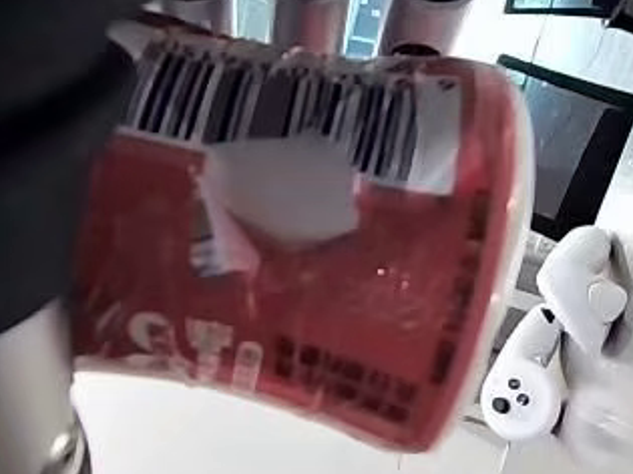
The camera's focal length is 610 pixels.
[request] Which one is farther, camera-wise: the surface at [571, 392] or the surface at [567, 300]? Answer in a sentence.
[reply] In terms of distance to the camera, between the surface at [571, 392] and the surface at [567, 300] the larger belongs to the surface at [571, 392].
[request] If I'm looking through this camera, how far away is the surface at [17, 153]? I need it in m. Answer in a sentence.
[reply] The distance from the camera to the surface at [17, 153] is 0.053 m.
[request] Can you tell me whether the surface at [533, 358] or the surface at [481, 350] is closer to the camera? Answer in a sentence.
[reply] For the surface at [533, 358] versus the surface at [481, 350], closer to the camera is the surface at [481, 350].
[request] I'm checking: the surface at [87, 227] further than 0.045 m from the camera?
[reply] yes
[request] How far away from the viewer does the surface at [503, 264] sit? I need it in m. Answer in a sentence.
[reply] Measured from the camera, the surface at [503, 264] is 0.088 m away.
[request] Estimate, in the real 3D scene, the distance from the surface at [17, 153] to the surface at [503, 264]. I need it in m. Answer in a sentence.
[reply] Between the surface at [17, 153] and the surface at [503, 264], the distance is 0.064 m.
